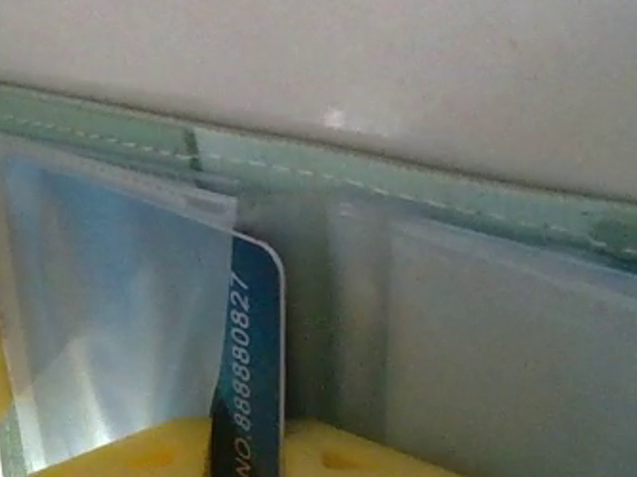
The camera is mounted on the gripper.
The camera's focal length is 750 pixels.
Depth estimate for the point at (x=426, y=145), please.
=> 2.9 in
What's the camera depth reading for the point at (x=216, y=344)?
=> 3.6 in
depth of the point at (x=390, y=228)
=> 3.1 in
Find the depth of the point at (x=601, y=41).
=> 2.4 in
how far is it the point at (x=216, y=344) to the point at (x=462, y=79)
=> 1.7 in
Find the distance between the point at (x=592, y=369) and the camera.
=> 2.9 in
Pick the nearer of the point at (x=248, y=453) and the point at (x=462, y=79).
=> the point at (x=462, y=79)
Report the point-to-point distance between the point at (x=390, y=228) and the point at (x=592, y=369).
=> 0.9 in
